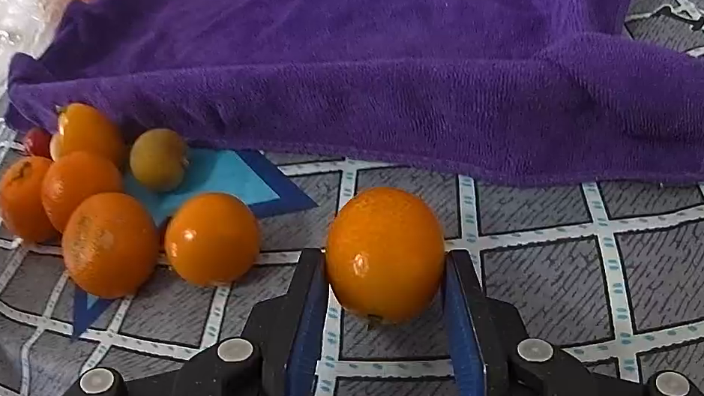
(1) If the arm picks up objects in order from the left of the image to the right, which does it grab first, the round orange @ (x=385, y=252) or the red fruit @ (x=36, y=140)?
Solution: The red fruit
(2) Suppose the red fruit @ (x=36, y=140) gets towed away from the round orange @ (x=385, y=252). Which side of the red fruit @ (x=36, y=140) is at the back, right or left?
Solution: Right
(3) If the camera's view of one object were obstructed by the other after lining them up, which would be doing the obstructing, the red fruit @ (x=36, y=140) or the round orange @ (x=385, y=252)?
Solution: The round orange
